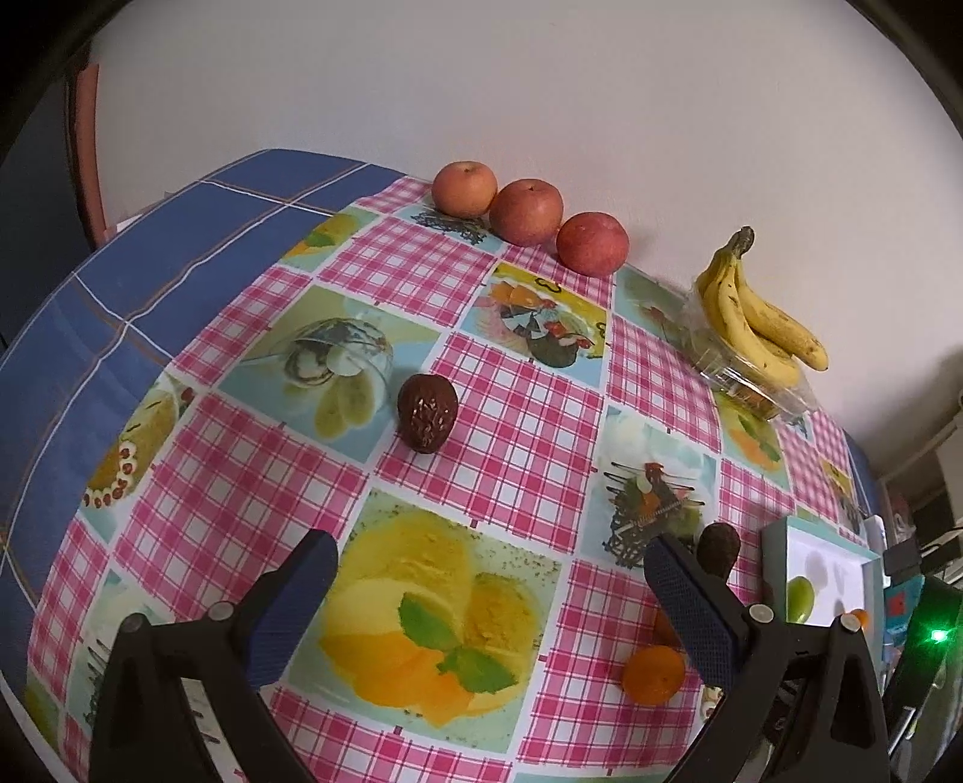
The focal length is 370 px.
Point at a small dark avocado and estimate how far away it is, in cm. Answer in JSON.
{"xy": [426, 411], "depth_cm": 19.4}
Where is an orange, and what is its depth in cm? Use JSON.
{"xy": [653, 675], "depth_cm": 14.5}
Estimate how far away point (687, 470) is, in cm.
25.7
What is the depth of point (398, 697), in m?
0.14
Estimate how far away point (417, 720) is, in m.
0.13
